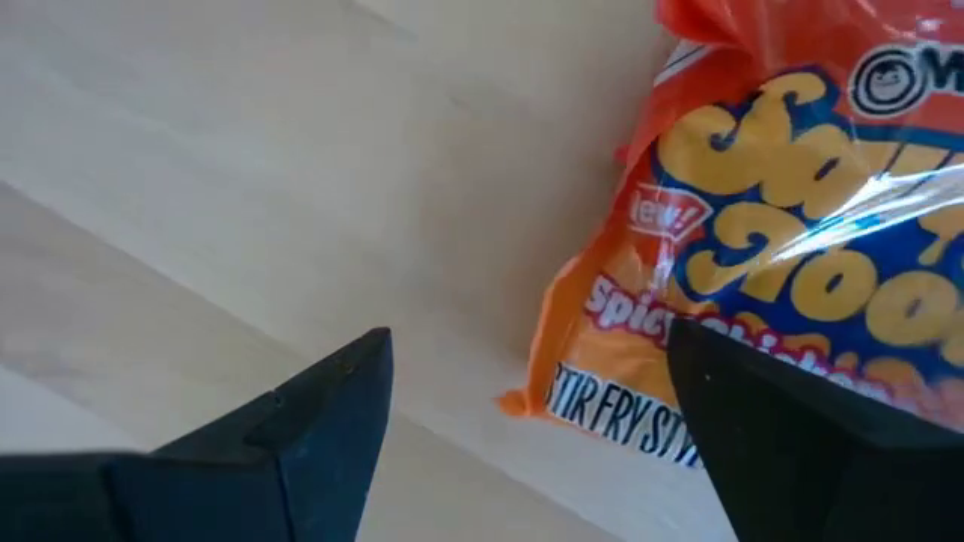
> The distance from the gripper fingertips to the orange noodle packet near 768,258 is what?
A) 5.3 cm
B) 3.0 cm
A) 5.3 cm
